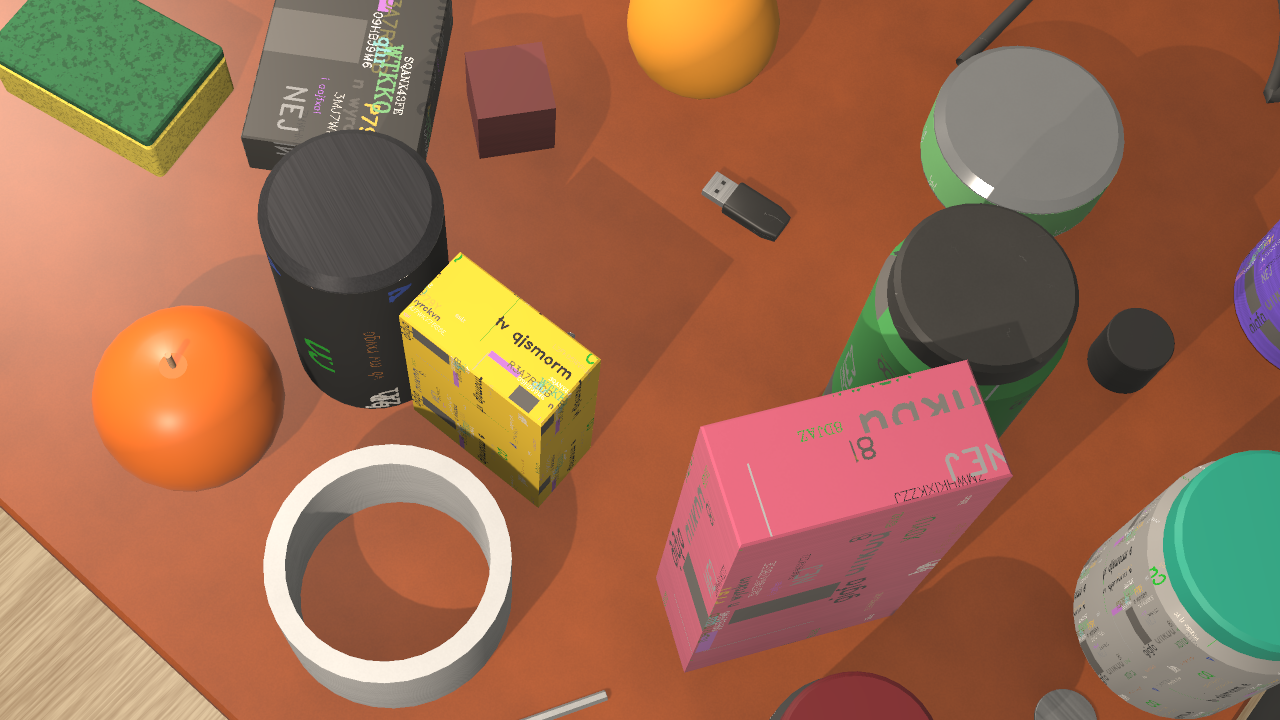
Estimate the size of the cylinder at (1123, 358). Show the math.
True size ≈ 3.8 cm
Edge pixels: (1102, 385), (1159, 316)
Size in pixels = √((1159 - 1102)² + (385 - 316)²) = 89 px
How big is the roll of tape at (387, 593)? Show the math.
True size ≈ 9.9 cm
Edge pixels: (387, 445), (387, 707)
Size in pixels = 707 - 445 = 262 px
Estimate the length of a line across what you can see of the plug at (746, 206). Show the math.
True size ≈ 3.9 cm
Edge pixels: (708, 182), (782, 229)
Size in pixels = √((782 - 708)² + (229 - 182)²) = 88 px
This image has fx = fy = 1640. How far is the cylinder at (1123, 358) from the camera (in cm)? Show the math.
Depth = focal length × true size / size in pixels = 1640 × 3.8 / 89 = 70.0 cm
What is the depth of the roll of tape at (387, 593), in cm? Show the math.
Depth = focal length × true size / size in pixels = 1640 × 9.9 / 262 = 62.0 cm
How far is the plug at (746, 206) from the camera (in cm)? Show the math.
Depth = focal length × true size / size in pixels = 1640 × 3.9 / 88 = 72.7 cm
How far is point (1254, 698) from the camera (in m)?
1.58
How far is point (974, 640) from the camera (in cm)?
66.5
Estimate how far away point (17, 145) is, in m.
0.72
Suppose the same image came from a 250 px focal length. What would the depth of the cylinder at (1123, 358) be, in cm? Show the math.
Depth = focal length × true size / size in pixels = 250 × 3.8 / 89 = 10.7 cm
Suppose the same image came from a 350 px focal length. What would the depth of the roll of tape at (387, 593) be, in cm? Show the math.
Depth = focal length × true size / size in pixels = 350 × 9.9 / 262 = 13.2 cm
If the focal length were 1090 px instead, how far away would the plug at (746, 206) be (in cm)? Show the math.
Depth = focal length × true size / size in pixels = 1090 × 3.9 / 88 = 48.3 cm
